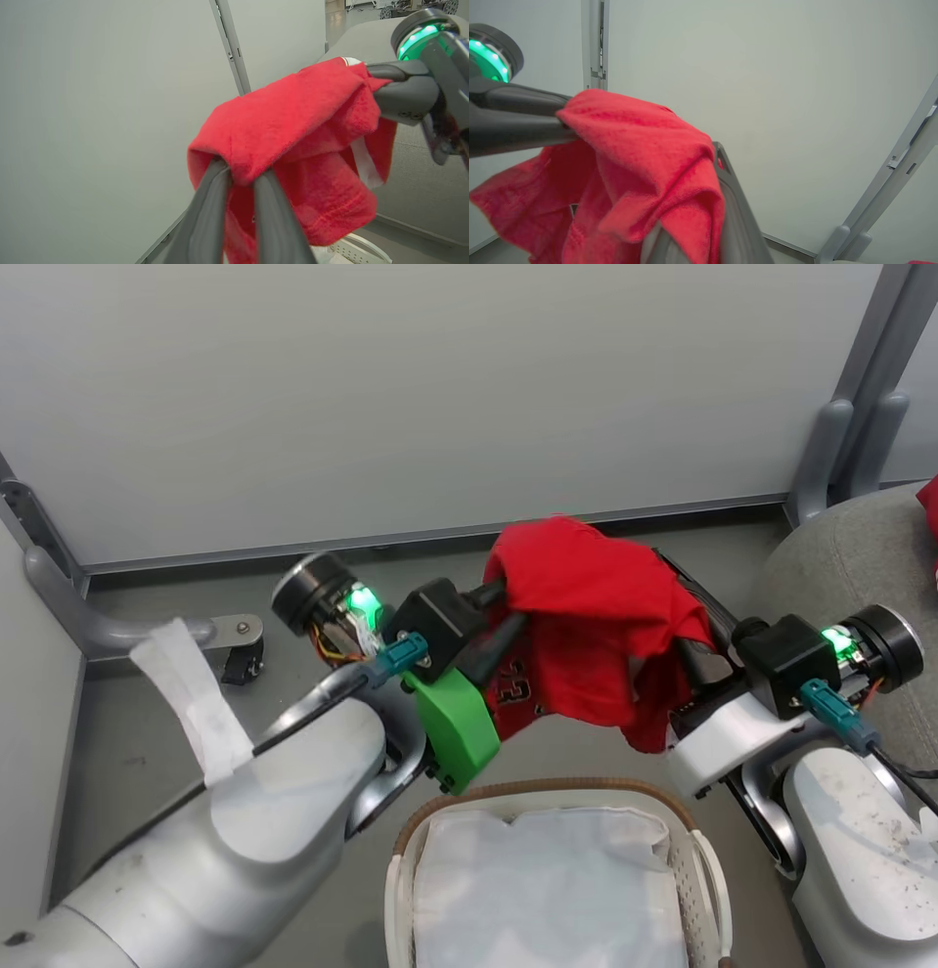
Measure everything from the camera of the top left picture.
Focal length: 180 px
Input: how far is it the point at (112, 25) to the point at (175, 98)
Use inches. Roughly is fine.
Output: 9in
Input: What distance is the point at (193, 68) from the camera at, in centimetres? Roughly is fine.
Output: 58cm
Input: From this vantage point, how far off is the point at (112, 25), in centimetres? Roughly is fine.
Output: 40cm
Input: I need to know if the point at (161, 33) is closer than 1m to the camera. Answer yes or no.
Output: Yes
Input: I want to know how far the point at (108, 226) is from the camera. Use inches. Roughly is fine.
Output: 19in
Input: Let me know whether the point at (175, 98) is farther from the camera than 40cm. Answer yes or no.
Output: Yes
